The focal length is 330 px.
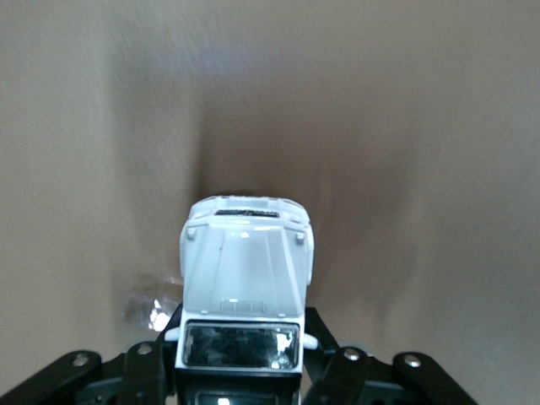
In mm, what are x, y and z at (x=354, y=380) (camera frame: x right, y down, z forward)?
(26, 55, 101)

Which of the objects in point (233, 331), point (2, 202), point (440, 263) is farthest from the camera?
point (440, 263)

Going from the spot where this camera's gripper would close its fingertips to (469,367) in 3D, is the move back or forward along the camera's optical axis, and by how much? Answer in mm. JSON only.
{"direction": "forward", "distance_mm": 26}

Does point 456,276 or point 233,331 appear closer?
point 233,331

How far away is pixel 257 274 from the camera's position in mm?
114

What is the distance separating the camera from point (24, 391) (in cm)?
9.5

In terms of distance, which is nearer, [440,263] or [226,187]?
[226,187]

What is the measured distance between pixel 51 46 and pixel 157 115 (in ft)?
0.143

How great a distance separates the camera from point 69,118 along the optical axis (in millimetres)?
127

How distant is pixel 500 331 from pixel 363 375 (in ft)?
0.424

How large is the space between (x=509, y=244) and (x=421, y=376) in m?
0.107

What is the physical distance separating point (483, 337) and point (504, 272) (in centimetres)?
4.2

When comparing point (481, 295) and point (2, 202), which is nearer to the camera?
point (2, 202)

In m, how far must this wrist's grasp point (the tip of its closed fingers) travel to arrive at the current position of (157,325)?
0.046

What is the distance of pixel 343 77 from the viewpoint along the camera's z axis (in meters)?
0.134

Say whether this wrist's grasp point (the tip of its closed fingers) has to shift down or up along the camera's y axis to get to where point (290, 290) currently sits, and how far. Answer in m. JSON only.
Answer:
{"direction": "up", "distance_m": 0.029}

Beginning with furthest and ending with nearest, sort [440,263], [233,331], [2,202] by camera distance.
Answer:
[440,263] > [2,202] > [233,331]

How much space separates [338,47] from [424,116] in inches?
1.90

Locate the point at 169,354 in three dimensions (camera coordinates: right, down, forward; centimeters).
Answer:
(-3.8, 5.5, 11.9)

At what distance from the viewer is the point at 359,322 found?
0.172 m

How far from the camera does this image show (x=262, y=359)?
109mm

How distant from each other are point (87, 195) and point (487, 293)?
0.205m

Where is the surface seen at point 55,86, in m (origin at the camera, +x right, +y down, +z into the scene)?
(-0.083, -0.045, 0.123)

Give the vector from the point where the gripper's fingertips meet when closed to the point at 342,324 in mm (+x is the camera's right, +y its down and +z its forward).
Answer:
(48, 4, 7)

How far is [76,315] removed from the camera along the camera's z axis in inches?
6.04

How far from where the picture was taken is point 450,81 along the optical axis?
0.455ft

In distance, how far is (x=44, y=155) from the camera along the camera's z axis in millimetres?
130
